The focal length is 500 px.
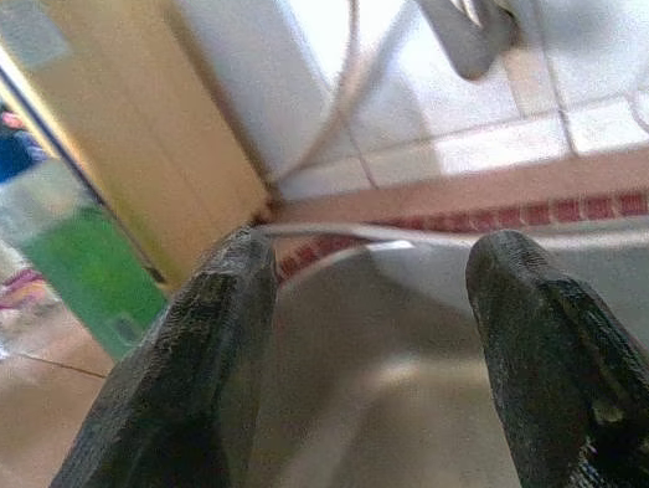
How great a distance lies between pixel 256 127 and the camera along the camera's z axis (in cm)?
52.6

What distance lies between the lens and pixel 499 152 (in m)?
0.398

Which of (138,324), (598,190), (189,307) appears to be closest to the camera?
(189,307)

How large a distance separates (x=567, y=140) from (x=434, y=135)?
105mm

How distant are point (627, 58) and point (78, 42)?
404 mm

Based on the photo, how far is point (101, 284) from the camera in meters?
0.363

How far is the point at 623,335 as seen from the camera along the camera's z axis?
66 mm

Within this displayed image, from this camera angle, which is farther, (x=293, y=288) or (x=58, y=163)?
(x=293, y=288)

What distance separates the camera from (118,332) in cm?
37.5

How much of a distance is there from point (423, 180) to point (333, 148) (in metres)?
0.096

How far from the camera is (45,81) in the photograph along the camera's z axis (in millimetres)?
379

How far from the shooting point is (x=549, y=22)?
321mm

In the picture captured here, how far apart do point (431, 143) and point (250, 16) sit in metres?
0.200

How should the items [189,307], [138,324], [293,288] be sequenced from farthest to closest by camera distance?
[293,288] > [138,324] > [189,307]

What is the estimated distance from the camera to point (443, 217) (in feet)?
1.271

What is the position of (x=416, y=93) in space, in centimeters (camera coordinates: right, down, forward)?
(7.6, -12.4, 40.4)

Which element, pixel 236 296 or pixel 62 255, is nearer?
pixel 236 296

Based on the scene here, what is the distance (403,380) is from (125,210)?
0.284 m

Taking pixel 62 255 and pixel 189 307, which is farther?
pixel 62 255

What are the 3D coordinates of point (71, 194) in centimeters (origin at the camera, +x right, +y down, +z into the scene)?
(-17.6, -3.5, 35.0)

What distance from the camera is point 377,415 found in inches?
18.00

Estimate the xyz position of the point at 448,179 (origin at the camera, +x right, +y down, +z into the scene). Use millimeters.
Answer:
(109, -57, 432)

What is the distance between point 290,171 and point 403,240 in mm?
187
